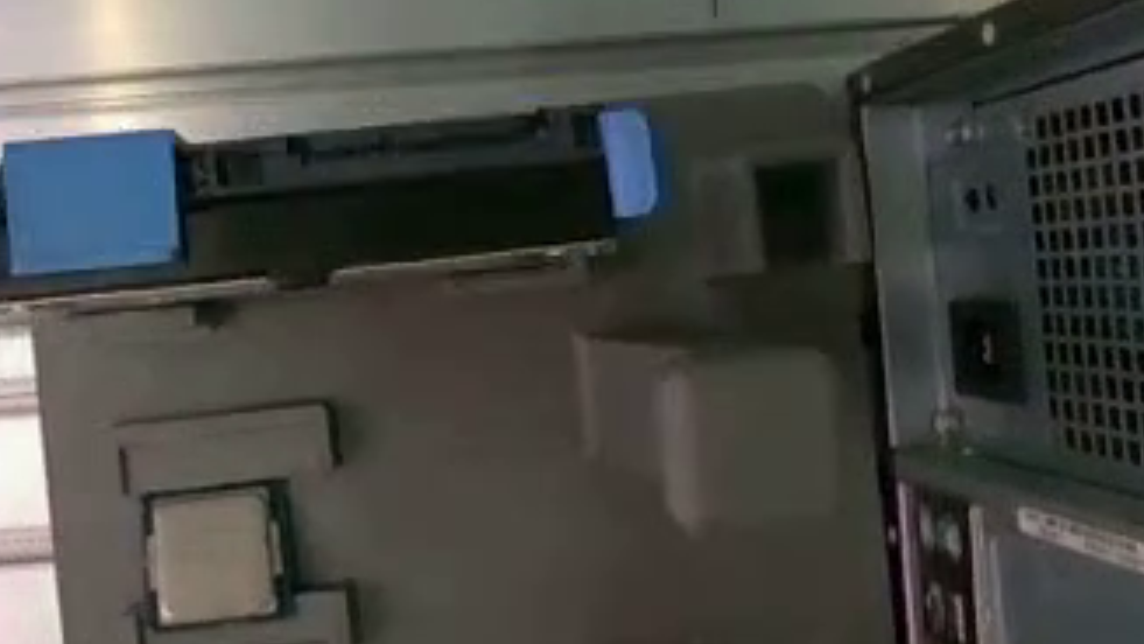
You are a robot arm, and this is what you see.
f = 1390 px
the small silver chip est. width:
3.4 cm.
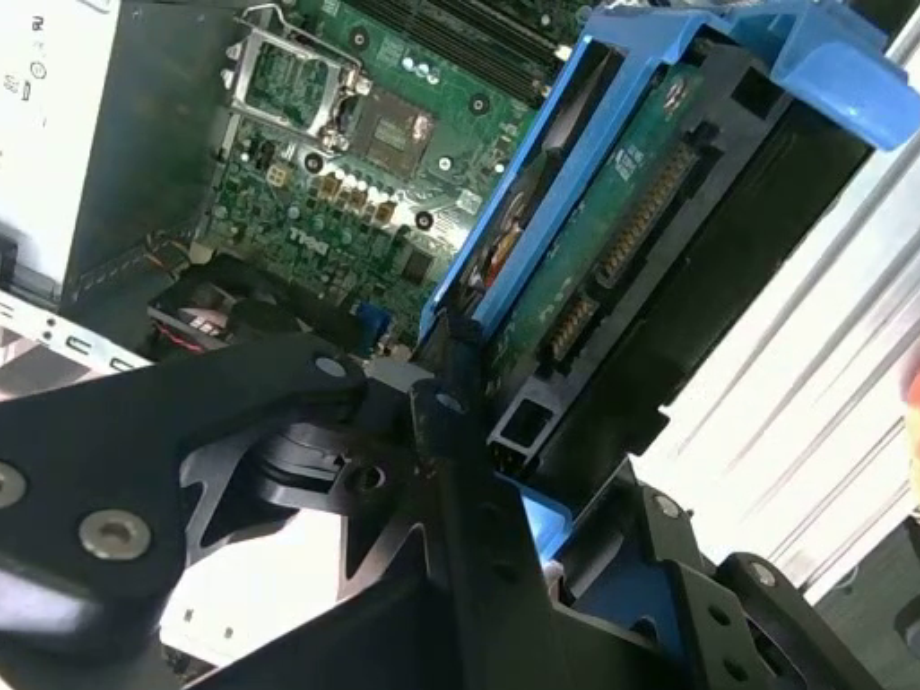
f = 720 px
the small square chip near (395, 129) est. width:
4.1 cm.
